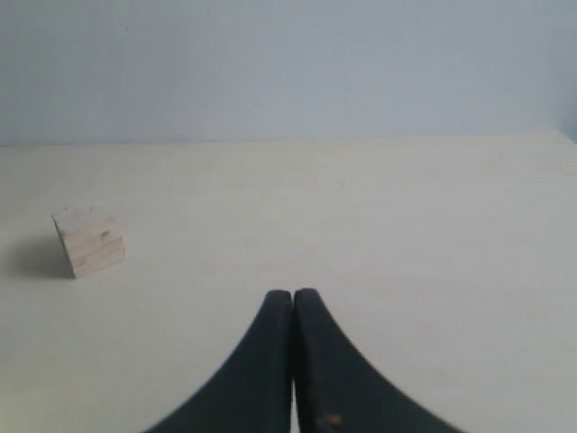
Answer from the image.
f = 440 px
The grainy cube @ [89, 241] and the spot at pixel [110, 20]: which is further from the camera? The spot at pixel [110, 20] sits farther back.
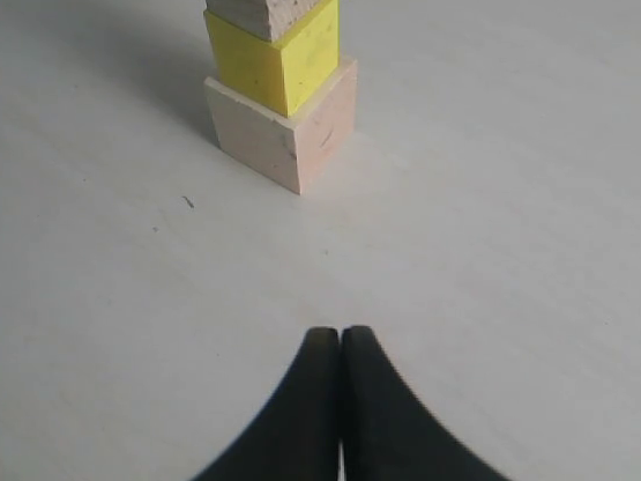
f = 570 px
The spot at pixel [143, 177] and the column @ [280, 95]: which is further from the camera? The spot at pixel [143, 177] sits farther back.
